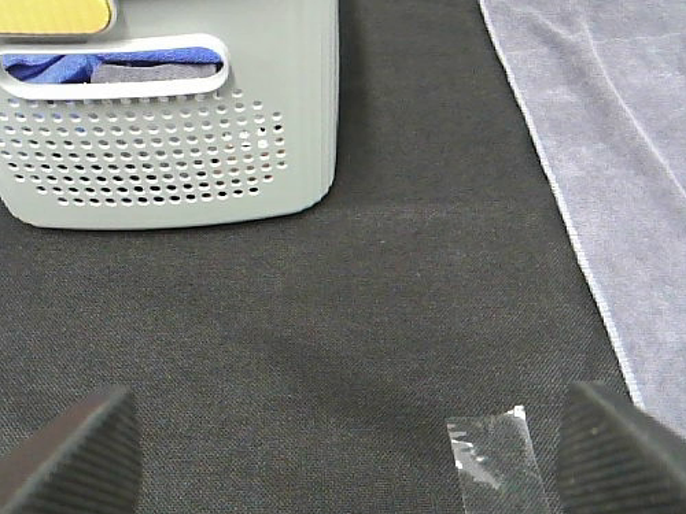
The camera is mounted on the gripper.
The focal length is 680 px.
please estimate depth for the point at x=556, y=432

37.1 cm

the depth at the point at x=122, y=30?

33.7 cm

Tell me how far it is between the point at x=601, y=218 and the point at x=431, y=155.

12.9 cm

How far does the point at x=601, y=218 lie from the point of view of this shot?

46.5 cm

